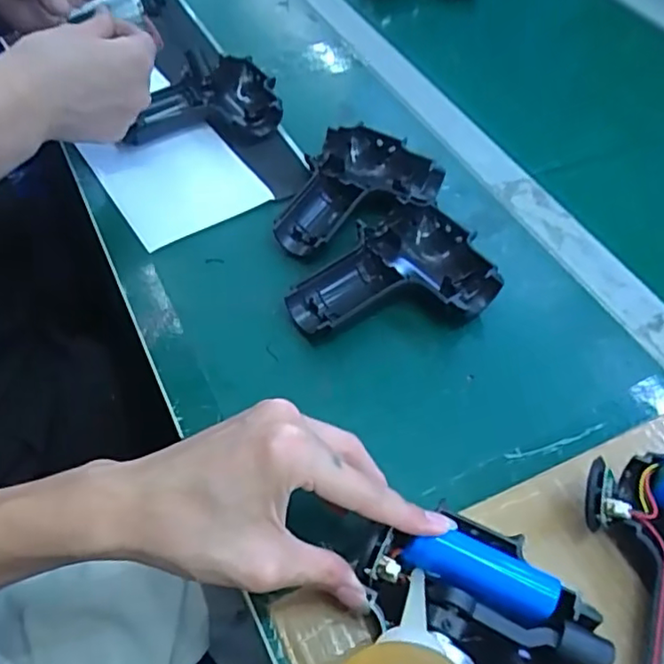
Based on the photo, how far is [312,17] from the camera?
692mm

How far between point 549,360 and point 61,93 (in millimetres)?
370

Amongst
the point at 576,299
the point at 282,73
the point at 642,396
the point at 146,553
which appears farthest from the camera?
the point at 282,73

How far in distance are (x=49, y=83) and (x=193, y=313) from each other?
17.8 centimetres

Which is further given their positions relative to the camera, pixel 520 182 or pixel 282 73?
pixel 282 73

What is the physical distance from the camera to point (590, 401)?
389 mm

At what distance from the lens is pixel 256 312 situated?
42.2 cm

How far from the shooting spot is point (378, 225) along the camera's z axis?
1.512ft

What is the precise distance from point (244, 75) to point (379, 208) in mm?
205

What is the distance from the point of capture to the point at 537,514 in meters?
0.34

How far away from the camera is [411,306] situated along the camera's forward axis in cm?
41.8

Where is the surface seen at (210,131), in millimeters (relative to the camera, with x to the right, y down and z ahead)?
(-105, -173, 532)

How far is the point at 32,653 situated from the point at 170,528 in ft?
0.76

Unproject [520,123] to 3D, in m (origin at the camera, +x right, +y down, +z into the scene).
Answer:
(0.269, -0.297, 0.899)

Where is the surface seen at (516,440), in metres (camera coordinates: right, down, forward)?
(0.109, 0.065, 0.367)

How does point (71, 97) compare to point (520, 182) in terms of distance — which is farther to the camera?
point (520, 182)

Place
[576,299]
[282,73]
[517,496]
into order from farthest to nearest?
[282,73], [576,299], [517,496]

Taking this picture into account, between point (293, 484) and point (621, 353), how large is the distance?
270 millimetres

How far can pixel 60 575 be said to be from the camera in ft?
1.43

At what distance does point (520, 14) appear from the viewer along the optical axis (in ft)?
2.59

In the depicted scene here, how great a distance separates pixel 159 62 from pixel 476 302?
375 millimetres

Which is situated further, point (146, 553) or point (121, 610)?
point (121, 610)

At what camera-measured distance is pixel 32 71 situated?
0.40m
